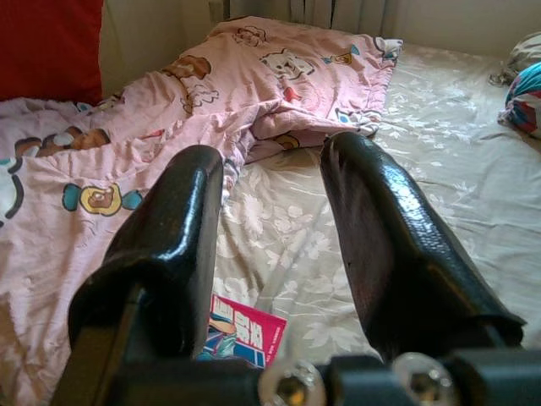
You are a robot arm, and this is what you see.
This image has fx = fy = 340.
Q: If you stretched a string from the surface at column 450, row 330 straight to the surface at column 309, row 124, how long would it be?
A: 69.0 centimeters.
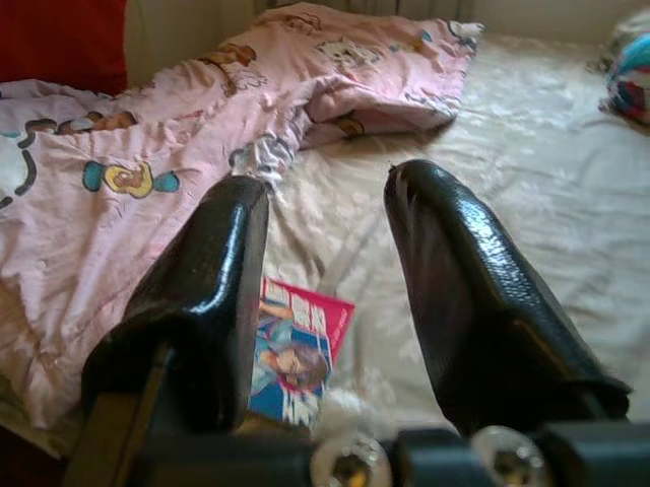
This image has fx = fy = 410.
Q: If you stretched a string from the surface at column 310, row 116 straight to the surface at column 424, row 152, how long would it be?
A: 22.3 centimeters.
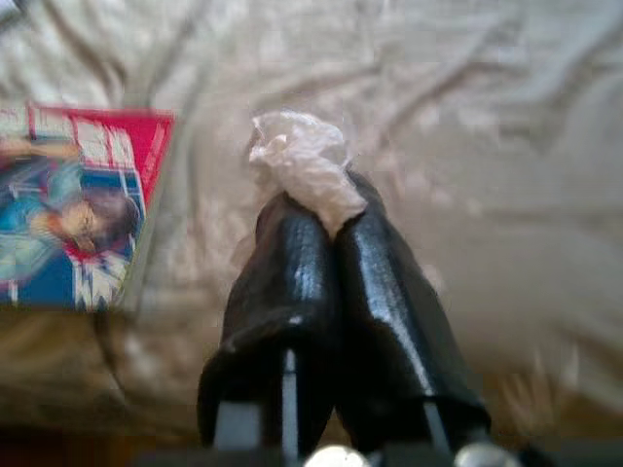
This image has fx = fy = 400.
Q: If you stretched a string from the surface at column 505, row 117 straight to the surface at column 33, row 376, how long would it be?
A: 39.8 centimeters.
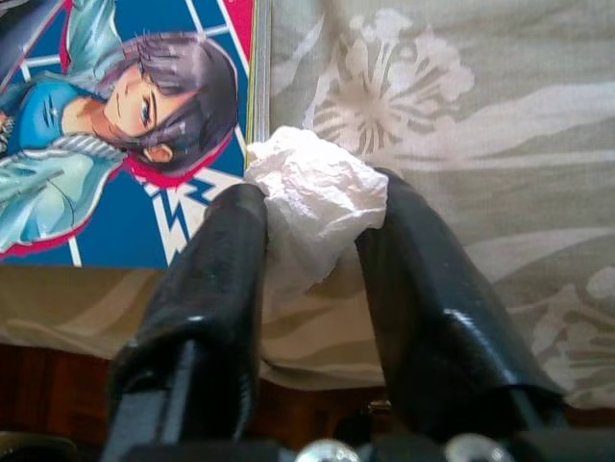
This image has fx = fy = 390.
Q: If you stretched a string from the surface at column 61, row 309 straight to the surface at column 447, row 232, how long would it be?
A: 16.6 centimeters.
